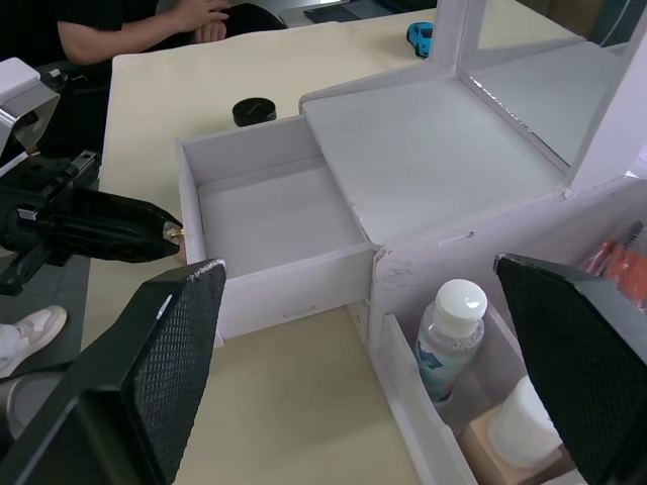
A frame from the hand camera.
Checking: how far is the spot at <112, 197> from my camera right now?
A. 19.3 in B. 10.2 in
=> B
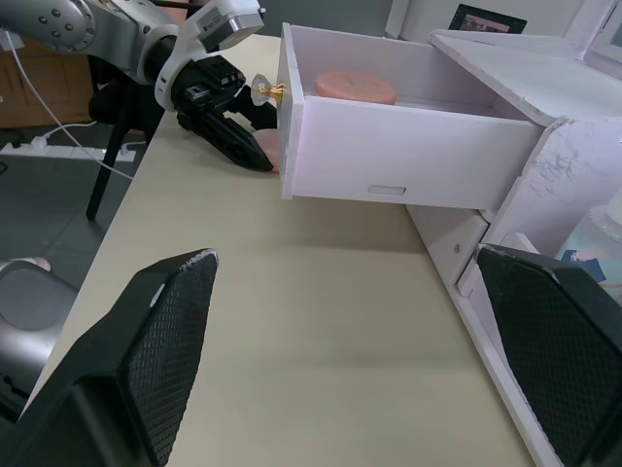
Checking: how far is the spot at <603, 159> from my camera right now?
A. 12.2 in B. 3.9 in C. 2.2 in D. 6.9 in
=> D
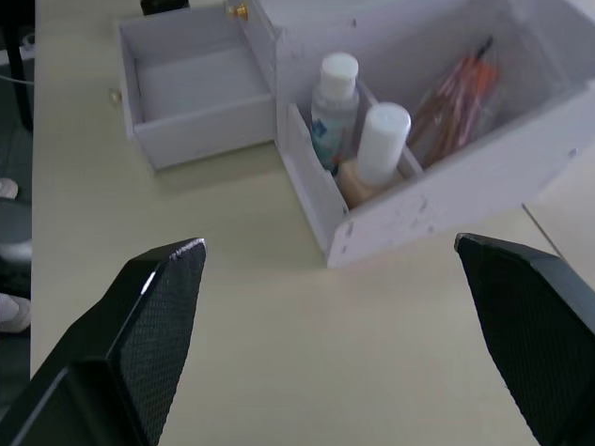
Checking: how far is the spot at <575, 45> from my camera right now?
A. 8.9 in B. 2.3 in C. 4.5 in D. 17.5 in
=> A
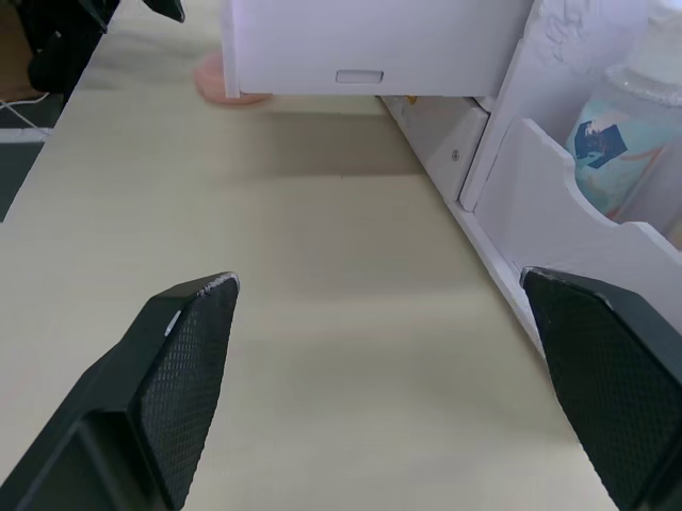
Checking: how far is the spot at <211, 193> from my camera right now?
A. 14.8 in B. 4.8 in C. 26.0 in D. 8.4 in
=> D
